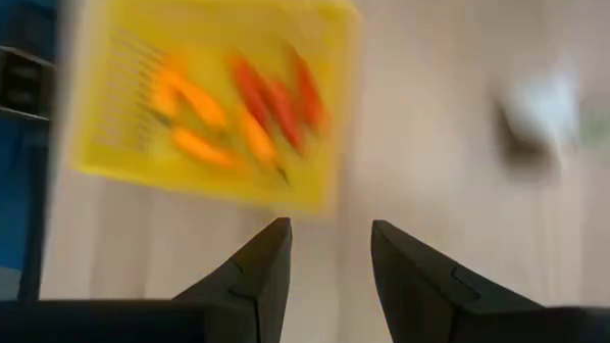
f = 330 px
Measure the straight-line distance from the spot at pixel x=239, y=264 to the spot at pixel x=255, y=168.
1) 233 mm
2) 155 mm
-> 2)
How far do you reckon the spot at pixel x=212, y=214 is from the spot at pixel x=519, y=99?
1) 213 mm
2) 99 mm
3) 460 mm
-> 1)
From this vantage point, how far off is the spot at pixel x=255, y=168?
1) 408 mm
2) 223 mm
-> 2)
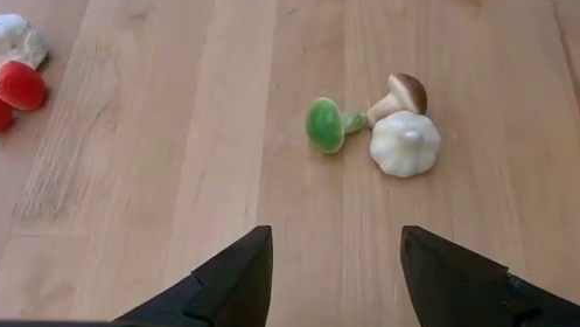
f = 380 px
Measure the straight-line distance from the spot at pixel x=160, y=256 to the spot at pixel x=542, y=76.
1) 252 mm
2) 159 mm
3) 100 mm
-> 1)
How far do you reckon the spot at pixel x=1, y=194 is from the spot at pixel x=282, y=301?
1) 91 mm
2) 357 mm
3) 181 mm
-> 3)
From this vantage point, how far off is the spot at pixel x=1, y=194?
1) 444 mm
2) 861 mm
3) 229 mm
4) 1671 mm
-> 3)
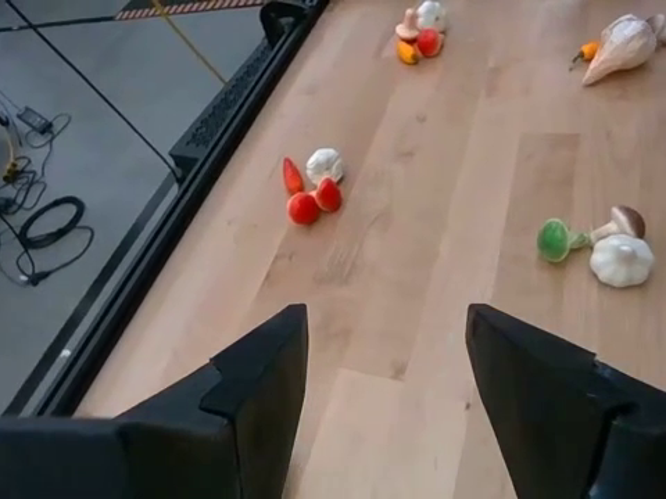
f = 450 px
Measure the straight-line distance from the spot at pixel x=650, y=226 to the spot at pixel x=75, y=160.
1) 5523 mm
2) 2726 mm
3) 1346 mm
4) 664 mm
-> 2)
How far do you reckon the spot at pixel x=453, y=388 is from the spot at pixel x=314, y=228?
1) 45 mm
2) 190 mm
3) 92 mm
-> 2)
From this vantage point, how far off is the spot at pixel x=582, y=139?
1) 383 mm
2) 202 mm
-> 1)
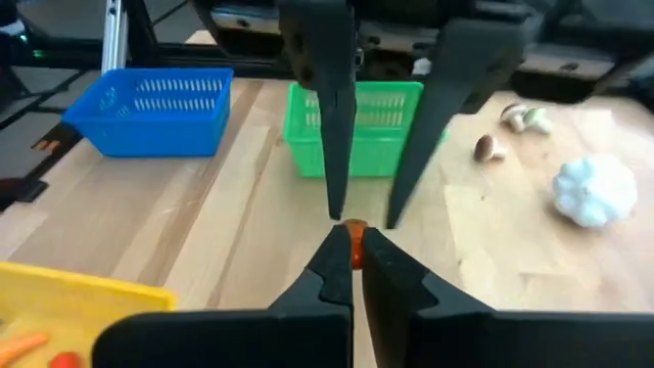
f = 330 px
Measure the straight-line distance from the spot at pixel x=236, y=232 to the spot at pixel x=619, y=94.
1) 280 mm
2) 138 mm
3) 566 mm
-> 3)
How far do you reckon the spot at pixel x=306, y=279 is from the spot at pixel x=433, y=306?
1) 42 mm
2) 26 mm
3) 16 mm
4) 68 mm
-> 2)
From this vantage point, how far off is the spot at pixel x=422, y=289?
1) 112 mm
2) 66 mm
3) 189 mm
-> 2)
